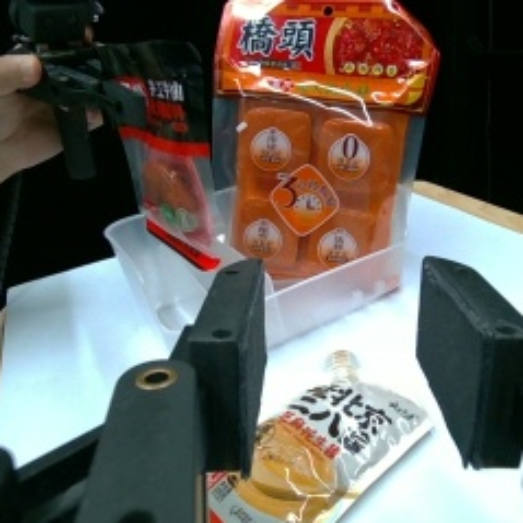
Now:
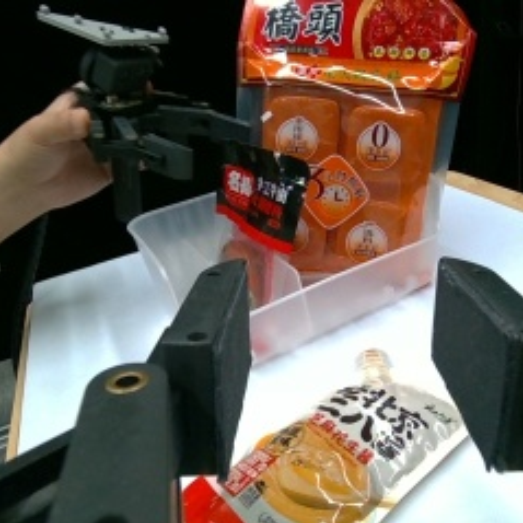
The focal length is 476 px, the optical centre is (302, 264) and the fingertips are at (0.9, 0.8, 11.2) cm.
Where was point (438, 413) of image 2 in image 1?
[401, 410]
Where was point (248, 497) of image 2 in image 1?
[220, 491]
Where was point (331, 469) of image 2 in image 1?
[300, 463]
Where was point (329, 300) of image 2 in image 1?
[300, 304]
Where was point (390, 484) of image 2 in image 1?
[355, 476]
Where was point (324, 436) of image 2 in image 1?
[294, 433]
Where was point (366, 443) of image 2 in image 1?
[333, 438]
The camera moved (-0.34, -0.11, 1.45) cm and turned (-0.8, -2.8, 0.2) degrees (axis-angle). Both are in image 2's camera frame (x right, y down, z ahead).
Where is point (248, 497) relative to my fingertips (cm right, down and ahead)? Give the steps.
In image 1: (220, 491)
Lens distortion: small, but the shift is too small to rely on once the turn is undone
Depth ≈ 24.2 cm
Right of the camera ≈ -2.8 cm
Down from the camera ≈ 12.0 cm
Offset = (right, down, depth) - fingertips = (-2.8, 12.0, 24.2) - (0.9, 0.8, 11.2) = (-3.7, 11.2, 13.0) cm
Would the fingertips close on that exact spot? no
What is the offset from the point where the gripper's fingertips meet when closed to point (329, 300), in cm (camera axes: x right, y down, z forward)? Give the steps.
In image 1: (300, 304)
Lens distortion: small
Without the rotation = (300, 304) rotated by (0.8, 2.8, -0.2) degrees = (323, 297)
Shift in x = 323 - 329 = -6 px, too small to triangulate
Depth ≈ 35.6 cm
Right of the camera = (x - centre x) * depth / focal length = (329 - 302) * 35.6 / 476 = 2.0 cm
Down from the camera = (y - centre y) * depth / focal length = (300 - 264) * 35.6 / 476 = 2.7 cm
Offset = (right, down, depth) - fingertips = (2.0, 2.7, 35.6) - (0.9, 0.8, 11.2) = (1.1, 1.9, 24.4) cm
Would the fingertips close on that exact spot? no
